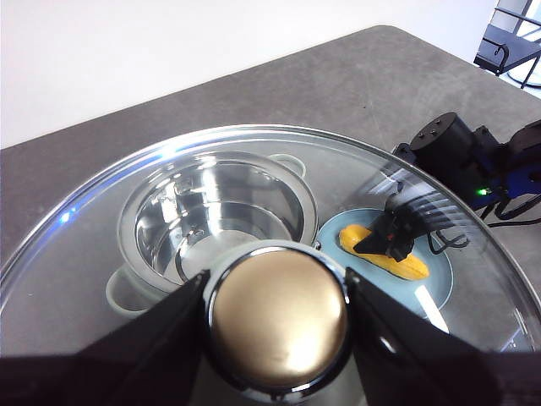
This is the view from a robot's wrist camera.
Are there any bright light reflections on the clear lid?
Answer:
Yes, there are bright glints of reflected light on the lid, including near its left edge.
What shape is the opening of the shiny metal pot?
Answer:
The opening of the pot is round.
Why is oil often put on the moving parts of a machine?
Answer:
Oil reduces friction, so the parts move smoothly and wear out more slowly.
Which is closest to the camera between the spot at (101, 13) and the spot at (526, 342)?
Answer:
the spot at (526, 342)
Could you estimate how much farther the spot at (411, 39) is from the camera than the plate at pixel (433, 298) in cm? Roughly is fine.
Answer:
approximately 55 centimeters
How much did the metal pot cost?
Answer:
Can't tell from the photo.
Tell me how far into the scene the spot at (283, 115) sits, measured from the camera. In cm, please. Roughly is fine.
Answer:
approximately 84 centimeters
